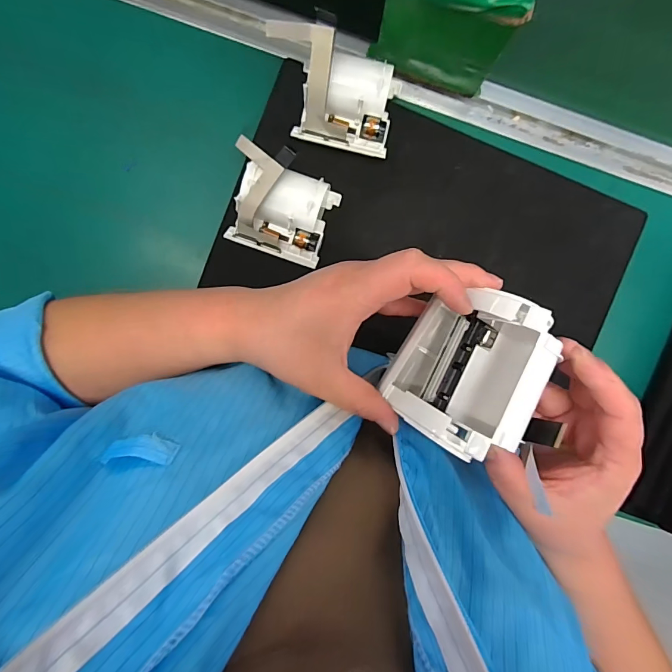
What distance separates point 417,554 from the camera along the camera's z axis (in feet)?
0.610

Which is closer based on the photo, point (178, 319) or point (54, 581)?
point (54, 581)

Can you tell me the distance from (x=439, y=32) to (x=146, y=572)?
14.37 inches

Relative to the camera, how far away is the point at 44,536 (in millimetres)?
159

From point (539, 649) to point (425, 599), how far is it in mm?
61

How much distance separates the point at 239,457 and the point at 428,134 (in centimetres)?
29.7

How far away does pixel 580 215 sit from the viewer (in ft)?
1.128

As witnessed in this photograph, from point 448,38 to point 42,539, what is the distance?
1.240 feet

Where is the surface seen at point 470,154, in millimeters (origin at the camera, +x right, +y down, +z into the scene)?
(118, -158, 334)

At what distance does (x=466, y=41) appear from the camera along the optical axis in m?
0.273

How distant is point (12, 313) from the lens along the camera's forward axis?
0.245 m

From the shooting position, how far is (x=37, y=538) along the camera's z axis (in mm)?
157

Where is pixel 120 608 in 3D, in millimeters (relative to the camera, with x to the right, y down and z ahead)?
(-77, 98, 143)

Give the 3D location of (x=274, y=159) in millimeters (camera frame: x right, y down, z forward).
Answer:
(-46, -132, 290)

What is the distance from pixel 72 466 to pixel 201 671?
10.2 cm

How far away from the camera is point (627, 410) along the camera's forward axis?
0.196 m

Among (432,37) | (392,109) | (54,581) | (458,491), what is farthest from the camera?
(392,109)

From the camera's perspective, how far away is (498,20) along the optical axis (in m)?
0.248

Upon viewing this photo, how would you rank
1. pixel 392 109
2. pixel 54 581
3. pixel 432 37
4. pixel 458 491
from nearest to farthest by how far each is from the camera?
1. pixel 54 581
2. pixel 458 491
3. pixel 432 37
4. pixel 392 109

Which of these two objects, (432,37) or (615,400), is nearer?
(615,400)

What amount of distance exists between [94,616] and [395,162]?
0.338 meters

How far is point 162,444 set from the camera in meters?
0.189

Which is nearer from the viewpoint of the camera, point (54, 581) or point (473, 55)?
point (54, 581)
